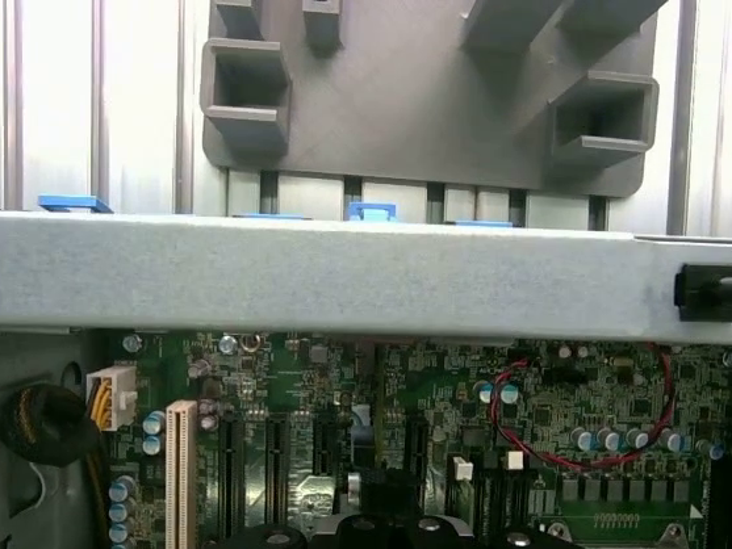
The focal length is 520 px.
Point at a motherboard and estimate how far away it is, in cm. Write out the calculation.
Pixel: (289, 413)
Endpoints: (109, 450), (712, 467)
Size in the image = √((712 − 109)² + (467 − 450)²) = 603 px
Real size ≈ 27.5 cm
Distance from the camera = focal length × real size ÷ size in the image = 520 × 27.5 ÷ 603 = 23.7 cm
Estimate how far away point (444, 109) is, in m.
0.242
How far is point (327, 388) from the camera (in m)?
0.231
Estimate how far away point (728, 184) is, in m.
0.255
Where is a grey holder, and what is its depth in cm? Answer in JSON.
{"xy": [485, 92], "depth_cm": 24.2}
